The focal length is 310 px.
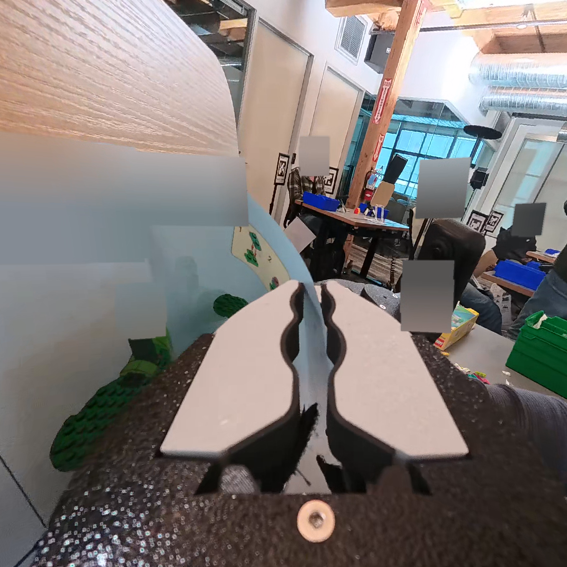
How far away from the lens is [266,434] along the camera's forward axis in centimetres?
6.5

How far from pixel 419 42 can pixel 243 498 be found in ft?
19.732

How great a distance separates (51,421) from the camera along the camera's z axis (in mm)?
107

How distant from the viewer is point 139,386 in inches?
5.34

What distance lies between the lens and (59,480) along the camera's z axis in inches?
4.35

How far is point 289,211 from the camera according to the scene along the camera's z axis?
3591 mm

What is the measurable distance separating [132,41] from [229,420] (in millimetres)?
194

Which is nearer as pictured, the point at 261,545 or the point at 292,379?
the point at 261,545

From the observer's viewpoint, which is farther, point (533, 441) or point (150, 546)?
point (533, 441)

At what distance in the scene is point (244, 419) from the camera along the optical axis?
6.8cm

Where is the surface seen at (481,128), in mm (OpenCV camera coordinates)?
(2169, -1645, 3284)

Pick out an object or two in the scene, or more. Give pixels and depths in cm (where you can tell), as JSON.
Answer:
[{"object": "light-blue instruction booklet", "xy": [44, 317], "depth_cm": 10.5}, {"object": "green bin", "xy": [546, 356], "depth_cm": 64.5}, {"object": "yellow set box", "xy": [458, 327]}, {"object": "wooden board", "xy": [64, 58], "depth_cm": 13.3}]

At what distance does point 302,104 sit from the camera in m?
4.497

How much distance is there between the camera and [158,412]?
0.072 metres

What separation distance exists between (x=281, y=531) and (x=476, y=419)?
49 mm

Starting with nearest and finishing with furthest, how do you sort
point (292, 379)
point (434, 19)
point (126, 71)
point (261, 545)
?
point (261, 545) → point (292, 379) → point (126, 71) → point (434, 19)

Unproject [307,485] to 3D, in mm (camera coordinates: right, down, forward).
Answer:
(27, 219, 312)

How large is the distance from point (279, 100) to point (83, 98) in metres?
4.772
